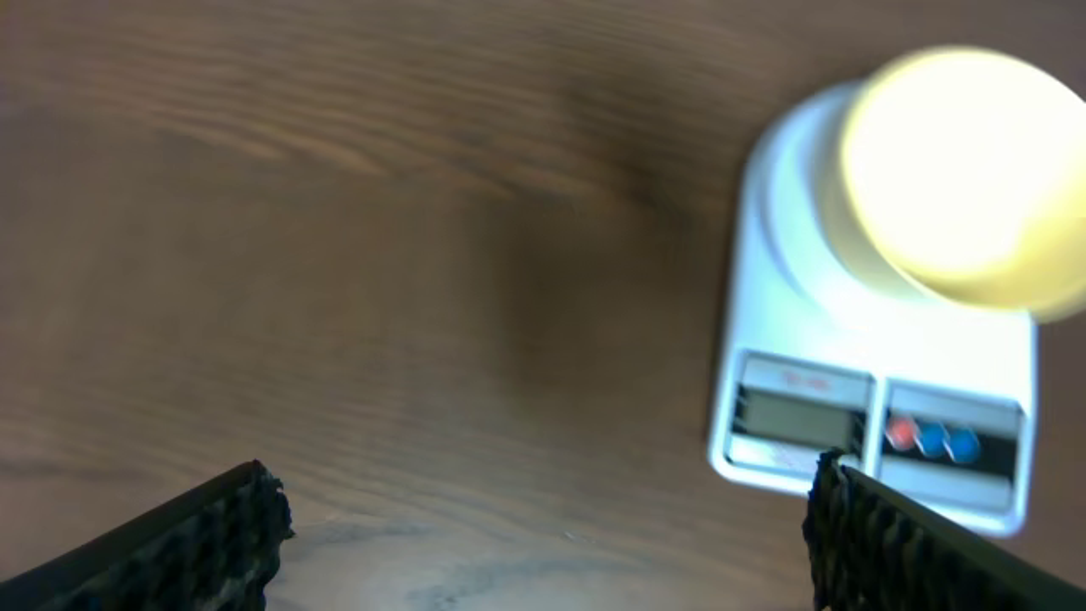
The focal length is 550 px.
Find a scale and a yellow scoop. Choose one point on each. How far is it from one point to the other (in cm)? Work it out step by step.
Scale: at (891, 379), depth: about 26.9 cm
Yellow scoop: at (956, 201), depth: about 25.9 cm
Gap across the image: about 8.9 cm
Depth gap = 26.9 - 25.9 = 1.0 cm
Distance = sqrt(gap across the image^2 + depth gap^2) = sqrt(8.9^2 + 1.0^2) = 9.0 cm
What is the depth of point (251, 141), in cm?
31.8
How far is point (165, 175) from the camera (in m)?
0.31
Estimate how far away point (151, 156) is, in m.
0.31
